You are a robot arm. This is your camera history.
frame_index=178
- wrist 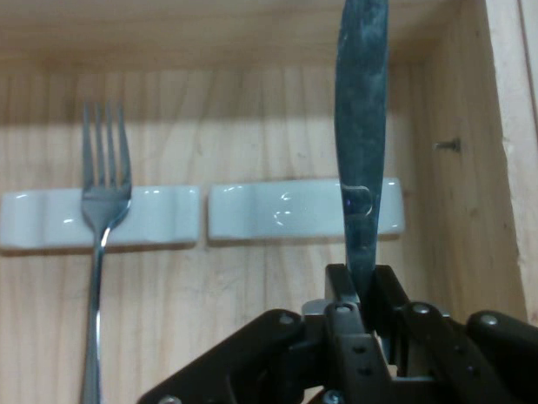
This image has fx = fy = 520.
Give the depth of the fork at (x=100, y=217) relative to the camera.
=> ~30.8 cm
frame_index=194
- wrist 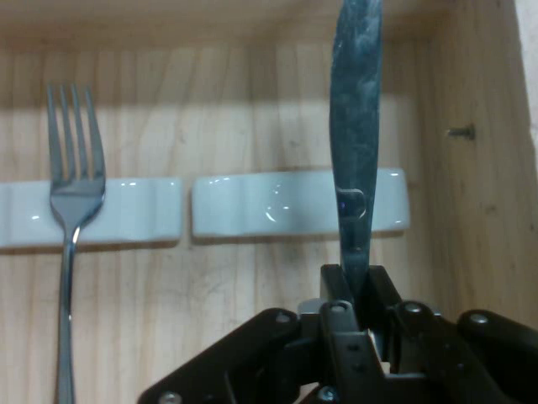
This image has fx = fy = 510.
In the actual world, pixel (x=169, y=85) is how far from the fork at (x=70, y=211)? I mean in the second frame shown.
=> ~8.9 cm
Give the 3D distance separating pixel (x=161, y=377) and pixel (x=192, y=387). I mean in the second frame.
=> ~17.5 cm
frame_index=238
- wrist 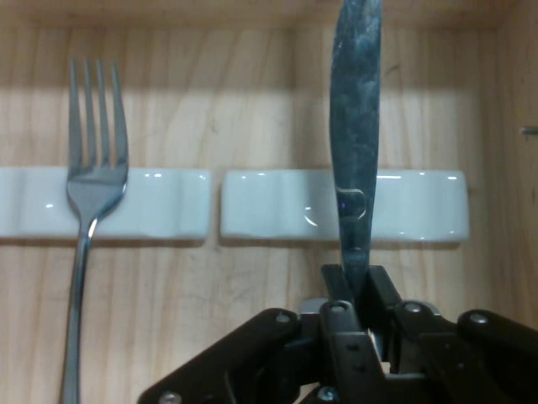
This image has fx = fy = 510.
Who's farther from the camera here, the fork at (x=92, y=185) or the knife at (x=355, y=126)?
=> The fork
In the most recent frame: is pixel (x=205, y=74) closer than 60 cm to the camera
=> Yes
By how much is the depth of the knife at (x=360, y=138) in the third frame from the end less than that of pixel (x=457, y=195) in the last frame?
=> 6.5 cm
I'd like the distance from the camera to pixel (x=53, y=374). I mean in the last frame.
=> ~23.8 cm
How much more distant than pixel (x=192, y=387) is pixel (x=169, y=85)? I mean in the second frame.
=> ~19.1 cm
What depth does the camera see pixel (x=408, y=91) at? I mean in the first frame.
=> ~33.8 cm
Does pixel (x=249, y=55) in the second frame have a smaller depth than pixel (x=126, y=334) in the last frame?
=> No
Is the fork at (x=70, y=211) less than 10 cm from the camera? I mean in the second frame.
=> No
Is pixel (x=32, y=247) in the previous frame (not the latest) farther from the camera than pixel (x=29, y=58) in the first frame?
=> No
